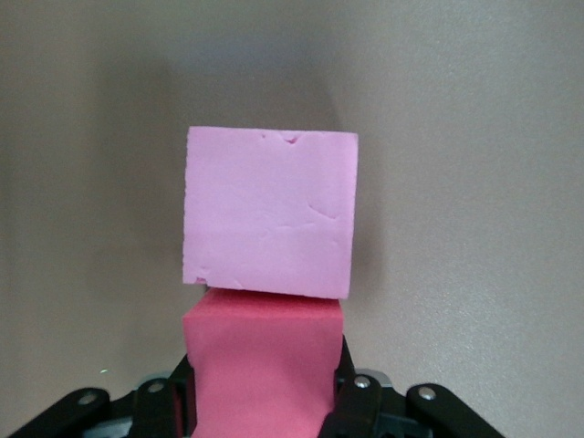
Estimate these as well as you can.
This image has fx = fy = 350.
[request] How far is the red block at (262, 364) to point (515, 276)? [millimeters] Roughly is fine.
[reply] 131 mm
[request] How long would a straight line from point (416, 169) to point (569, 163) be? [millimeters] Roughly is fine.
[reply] 70 mm
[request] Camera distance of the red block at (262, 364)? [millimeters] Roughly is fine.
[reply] 126 mm
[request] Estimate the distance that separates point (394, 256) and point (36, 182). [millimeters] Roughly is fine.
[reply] 217 mm
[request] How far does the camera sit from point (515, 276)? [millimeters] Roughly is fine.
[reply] 173 mm
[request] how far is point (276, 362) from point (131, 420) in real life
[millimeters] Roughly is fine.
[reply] 48 mm
